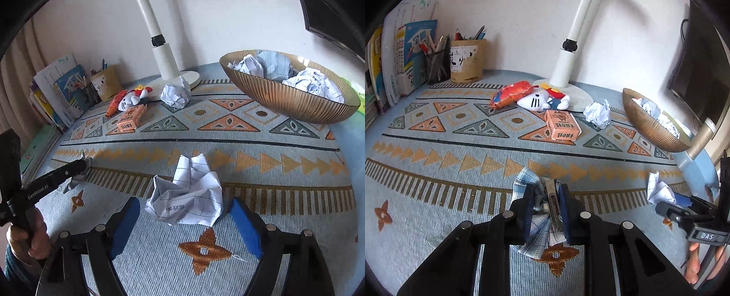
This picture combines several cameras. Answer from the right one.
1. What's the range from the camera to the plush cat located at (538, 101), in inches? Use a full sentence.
Measured from the camera, the plush cat located at (538, 101) is 9.0 in away.
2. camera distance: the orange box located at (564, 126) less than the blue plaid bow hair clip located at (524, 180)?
no
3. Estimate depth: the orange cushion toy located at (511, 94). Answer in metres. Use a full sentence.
The camera sees the orange cushion toy located at (511, 94) at a depth of 0.216 m.
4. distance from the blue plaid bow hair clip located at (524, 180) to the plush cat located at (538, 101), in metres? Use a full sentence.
The distance of the blue plaid bow hair clip located at (524, 180) from the plush cat located at (538, 101) is about 0.158 m.
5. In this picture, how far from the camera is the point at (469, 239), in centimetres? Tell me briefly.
The point at (469, 239) sits 5.1 cm from the camera.
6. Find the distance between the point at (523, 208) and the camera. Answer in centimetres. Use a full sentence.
From where the picture was taken, the point at (523, 208) is about 8.0 cm away.
